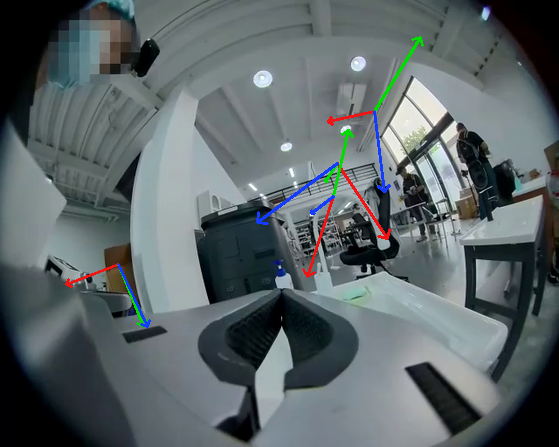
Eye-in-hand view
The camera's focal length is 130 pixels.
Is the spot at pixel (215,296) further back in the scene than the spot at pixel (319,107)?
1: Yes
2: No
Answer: 2
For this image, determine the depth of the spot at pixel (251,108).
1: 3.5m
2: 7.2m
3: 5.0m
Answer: 1
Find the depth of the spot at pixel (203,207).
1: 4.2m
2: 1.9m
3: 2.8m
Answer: 2
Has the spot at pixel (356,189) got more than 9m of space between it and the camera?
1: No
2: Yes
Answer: 1
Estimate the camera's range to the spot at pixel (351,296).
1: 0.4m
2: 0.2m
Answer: 1
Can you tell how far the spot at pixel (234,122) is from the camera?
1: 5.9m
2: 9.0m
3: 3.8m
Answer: 3
